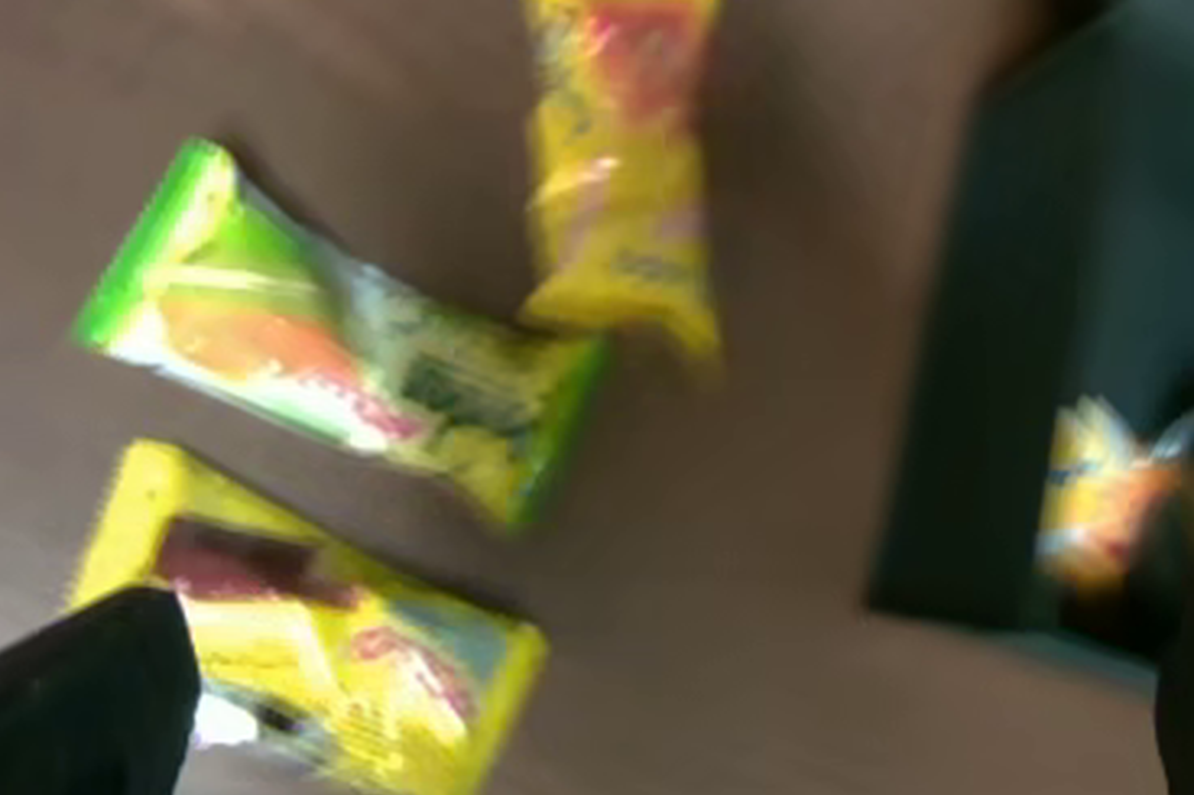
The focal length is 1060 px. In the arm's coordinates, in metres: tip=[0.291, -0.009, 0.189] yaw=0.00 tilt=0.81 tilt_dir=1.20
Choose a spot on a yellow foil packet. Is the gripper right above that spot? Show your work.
Yellow foil packet: pixel (371, 676)
Where the gripper would land: (405, 605)
Error right in the image ≈ -0.007 m
Error up in the image ≈ -0.016 m
Image right, in the arm's axes = (cos(yaw), sin(yaw)) = (cos(0.00), sin(0.00)) = (1.000, 0.000)
Image up, in the arm's axes = (-sin(yaw), cos(yaw)) = (0.000, 1.000)
Move = error right · image right + error up · image up = -0.007 · (1.000, 0.000) + (-0.016) · (0.000, 1.000) = (-0.007, -0.016) m
Goal = tip + move = (0.291, -0.009) + (-0.007, -0.016) = (0.284, -0.025) m
Length of the move = √((-0.007)² + (-0.016)²) = 0.017 m
Lined up (within 0.02 m)? 0.017 < 0.02, so yes
